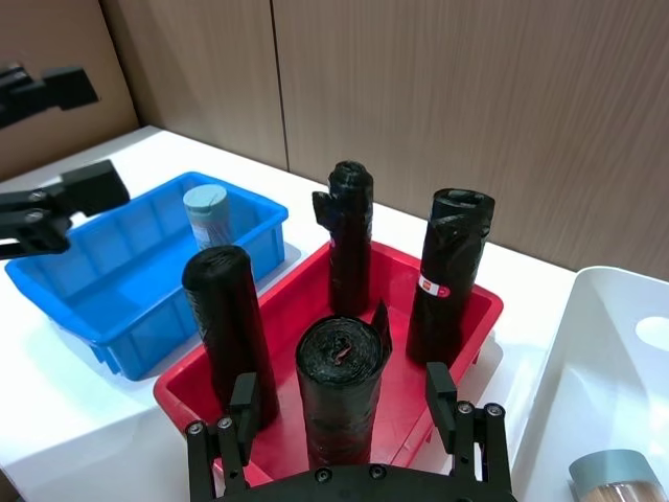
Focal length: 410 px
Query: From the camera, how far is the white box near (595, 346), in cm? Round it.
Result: 35 cm.
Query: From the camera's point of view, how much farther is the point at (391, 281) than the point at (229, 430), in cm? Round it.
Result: 28 cm.
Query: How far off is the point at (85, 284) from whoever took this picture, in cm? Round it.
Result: 47 cm.
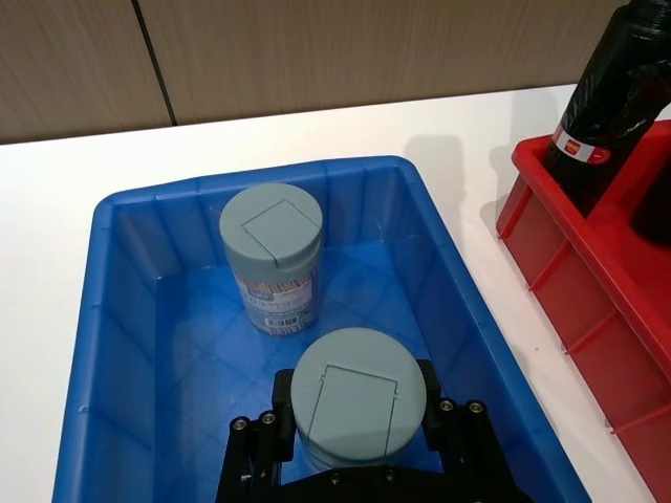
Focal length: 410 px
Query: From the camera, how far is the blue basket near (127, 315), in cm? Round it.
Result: 20 cm.
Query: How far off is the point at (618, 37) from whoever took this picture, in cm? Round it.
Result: 19 cm.
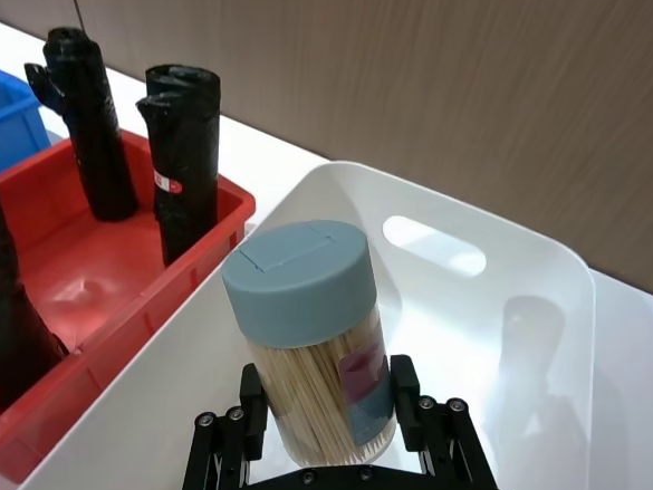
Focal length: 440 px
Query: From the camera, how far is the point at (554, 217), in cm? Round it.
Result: 43 cm.
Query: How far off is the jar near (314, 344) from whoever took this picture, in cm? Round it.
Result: 12 cm.
